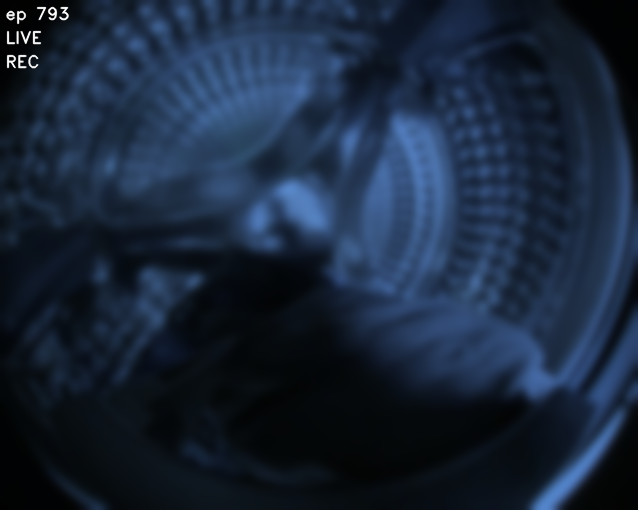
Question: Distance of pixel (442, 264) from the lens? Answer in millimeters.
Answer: Around 246 millimetres

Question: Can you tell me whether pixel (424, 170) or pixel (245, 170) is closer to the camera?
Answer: Pixel (245, 170)

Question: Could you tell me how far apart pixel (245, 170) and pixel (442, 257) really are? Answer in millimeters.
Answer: Around 301 millimetres

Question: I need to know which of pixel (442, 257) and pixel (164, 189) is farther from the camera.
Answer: Pixel (442, 257)

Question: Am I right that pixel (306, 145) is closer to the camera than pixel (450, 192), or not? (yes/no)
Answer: Yes

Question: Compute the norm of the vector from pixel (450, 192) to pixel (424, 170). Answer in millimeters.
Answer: Around 54 millimetres

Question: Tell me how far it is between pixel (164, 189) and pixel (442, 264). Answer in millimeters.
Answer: Around 384 millimetres

